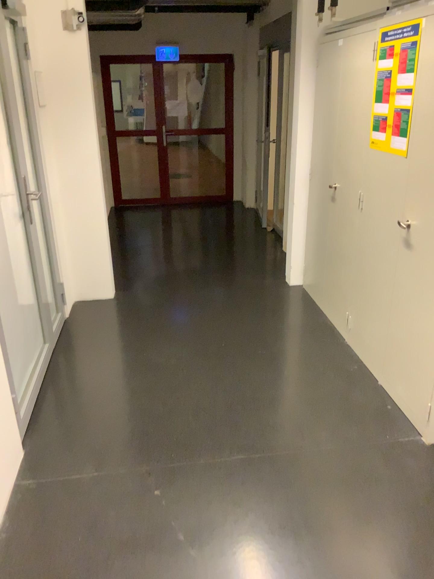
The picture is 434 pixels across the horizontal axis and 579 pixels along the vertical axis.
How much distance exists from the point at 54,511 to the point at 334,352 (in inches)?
73.2

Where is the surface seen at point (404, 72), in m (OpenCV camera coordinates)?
(0.88, -0.98, 2.24)

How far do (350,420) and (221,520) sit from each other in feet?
2.94

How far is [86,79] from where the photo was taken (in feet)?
11.0

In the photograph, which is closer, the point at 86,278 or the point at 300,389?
the point at 300,389

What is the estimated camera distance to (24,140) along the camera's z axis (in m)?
2.77

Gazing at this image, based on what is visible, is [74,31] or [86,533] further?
[74,31]

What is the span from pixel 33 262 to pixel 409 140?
87.2 inches

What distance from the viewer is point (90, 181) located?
3.66m

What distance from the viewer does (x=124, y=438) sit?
2.35 meters

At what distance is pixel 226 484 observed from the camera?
2.08m

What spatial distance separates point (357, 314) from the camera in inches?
120

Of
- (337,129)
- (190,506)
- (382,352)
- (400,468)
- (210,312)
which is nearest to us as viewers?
(190,506)

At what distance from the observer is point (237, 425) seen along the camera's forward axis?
2.45m

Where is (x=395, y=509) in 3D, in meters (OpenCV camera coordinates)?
(0.72, 0.91, 1.94)

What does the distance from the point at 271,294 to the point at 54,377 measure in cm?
185

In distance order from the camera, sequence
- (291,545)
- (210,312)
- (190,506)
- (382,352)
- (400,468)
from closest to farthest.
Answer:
(291,545), (190,506), (400,468), (382,352), (210,312)

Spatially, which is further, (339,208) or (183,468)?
(339,208)

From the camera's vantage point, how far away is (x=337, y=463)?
2.18 meters

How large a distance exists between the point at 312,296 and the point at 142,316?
52.9 inches

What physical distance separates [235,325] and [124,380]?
95 cm

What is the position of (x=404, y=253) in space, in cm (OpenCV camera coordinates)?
(91, -14, 233)

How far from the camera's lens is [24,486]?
6.82 ft
